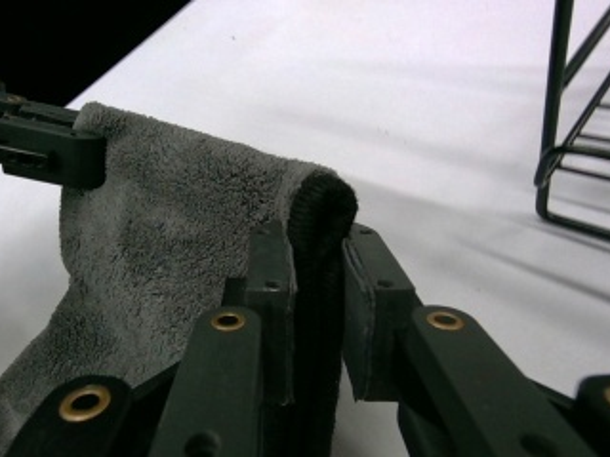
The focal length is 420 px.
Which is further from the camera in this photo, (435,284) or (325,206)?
(435,284)

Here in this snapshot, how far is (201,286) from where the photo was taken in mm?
137

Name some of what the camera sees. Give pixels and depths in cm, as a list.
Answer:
- towel (166, 229): 15.6 cm
- rack (605, 134): 20.6 cm

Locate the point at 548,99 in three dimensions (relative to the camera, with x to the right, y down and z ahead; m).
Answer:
(0.081, -0.043, 0.144)

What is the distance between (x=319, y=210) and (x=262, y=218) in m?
0.024

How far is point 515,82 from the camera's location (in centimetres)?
24.6

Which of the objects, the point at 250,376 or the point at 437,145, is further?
the point at 437,145

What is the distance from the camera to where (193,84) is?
379 millimetres

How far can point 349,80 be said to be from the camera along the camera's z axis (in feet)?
0.985

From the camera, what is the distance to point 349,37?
1.113 feet

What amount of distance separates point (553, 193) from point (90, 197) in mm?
209

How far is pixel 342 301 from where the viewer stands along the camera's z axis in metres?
0.098

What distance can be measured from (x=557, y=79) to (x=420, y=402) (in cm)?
11.8

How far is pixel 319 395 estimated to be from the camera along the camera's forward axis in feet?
0.314

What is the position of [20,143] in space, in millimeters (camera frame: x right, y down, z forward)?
(-113, -34, 155)

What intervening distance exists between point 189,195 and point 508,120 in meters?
0.178

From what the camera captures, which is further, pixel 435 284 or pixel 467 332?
pixel 435 284

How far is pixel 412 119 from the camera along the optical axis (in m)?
0.255
